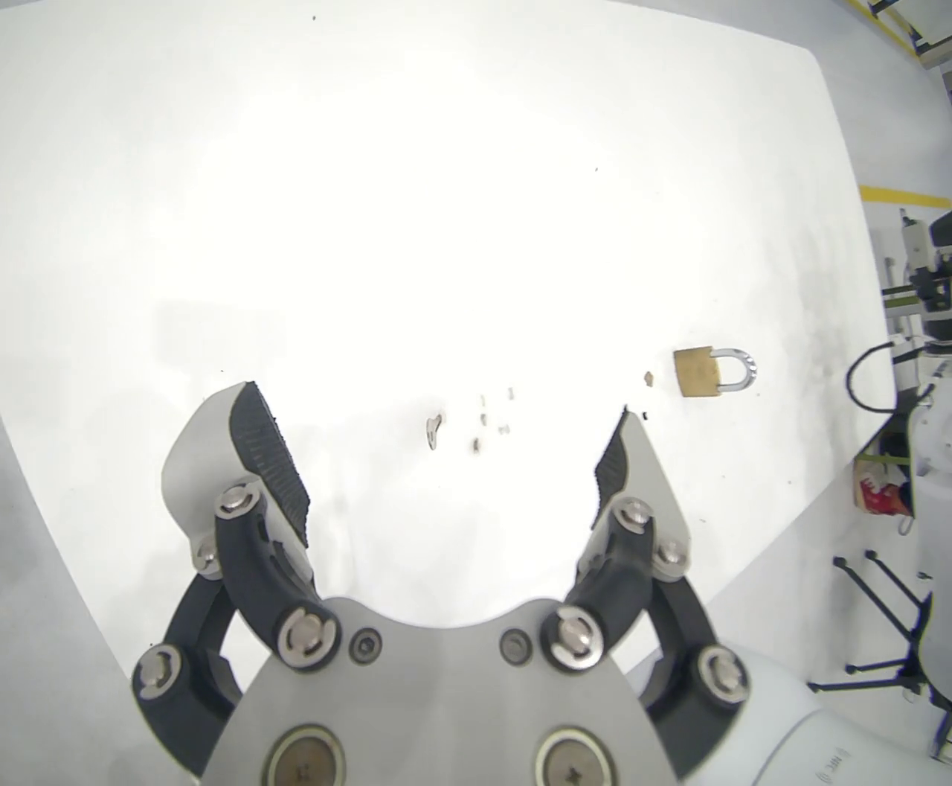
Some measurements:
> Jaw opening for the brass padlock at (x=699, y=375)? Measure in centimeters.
Around 4.0 cm, I'd say.
